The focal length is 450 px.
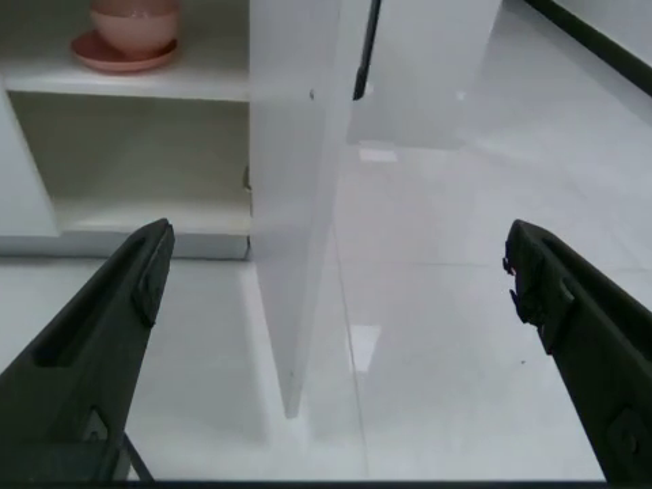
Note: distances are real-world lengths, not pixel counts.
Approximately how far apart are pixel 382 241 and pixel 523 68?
46.80 inches

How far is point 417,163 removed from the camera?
1.26 metres

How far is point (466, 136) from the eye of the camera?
54.74 inches

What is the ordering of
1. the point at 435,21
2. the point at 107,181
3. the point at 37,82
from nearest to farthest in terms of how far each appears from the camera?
the point at 37,82, the point at 107,181, the point at 435,21

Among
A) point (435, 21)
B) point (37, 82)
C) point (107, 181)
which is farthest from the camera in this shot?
point (435, 21)

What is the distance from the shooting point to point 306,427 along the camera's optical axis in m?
0.73

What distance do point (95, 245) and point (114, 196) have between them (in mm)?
119

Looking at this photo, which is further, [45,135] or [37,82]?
[45,135]

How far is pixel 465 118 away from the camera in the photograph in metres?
1.45

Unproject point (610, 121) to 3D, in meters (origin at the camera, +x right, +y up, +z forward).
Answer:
(0.989, 0.429, 1.555)

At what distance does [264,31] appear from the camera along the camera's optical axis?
0.52 meters

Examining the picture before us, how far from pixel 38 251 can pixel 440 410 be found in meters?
0.86

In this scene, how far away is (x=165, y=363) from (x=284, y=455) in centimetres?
26.4

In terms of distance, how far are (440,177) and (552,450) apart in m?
0.72

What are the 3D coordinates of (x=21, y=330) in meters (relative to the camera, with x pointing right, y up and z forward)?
(-0.558, -0.158, 0.779)

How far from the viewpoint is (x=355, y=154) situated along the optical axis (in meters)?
1.25

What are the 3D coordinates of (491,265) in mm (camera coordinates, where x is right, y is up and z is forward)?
(378, -49, 1030)

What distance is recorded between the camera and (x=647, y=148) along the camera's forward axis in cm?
147.1

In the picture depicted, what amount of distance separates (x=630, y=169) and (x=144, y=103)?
4.660ft

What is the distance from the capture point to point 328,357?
820 millimetres

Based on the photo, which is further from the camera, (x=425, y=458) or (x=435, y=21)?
(x=435, y=21)

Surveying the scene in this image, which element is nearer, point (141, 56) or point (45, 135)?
point (141, 56)

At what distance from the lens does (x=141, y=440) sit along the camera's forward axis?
0.68 m
